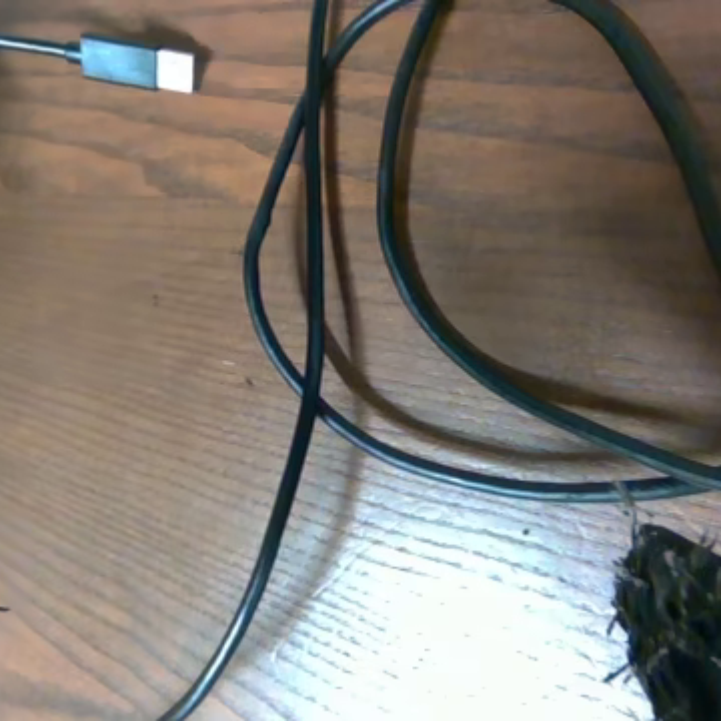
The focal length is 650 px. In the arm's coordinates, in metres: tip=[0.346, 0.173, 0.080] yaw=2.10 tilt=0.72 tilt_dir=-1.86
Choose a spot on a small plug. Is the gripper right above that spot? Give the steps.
Small plug: at (157, 69)
Going straight down, the gripper lands at: (458, 509)
Error right in the image ≈ -0.101 m
Error up in the image ≈ 0.146 m
Image right, in the arm's axes = (cos(yaw), sin(yaw)) = (cos(2.10), sin(2.10)) = (-0.505, 0.863)
Image up, in the arm's axes = (-sin(yaw), cos(yaw)) = (-0.863, -0.505)
Move = error right * image right + error up * image up = -0.101 * (-0.505, 0.863) + 0.146 * (-0.863, -0.505) = (-0.075, -0.161) m
Goal = tip + move = (0.346, 0.173) + (-0.075, -0.161) = (0.271, 0.012) m
Length of the move = sqrt((-0.075)^2 + (-0.161)^2) = 0.178 m
Lined up (within 0.02 m)? 0.178 >= 0.02, so no
